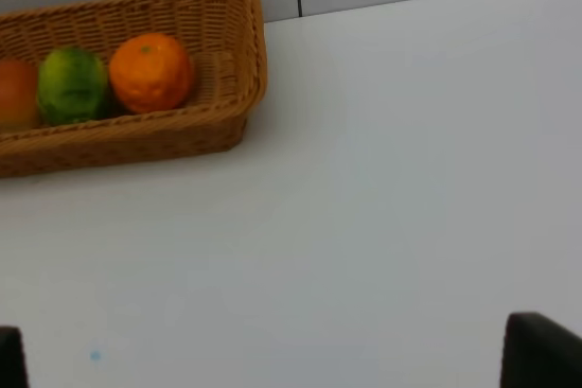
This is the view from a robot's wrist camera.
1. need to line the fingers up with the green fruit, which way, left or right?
Left
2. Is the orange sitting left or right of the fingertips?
Left
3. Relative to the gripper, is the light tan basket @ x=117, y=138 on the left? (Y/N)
Y
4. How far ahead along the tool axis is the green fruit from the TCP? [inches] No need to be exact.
16 inches
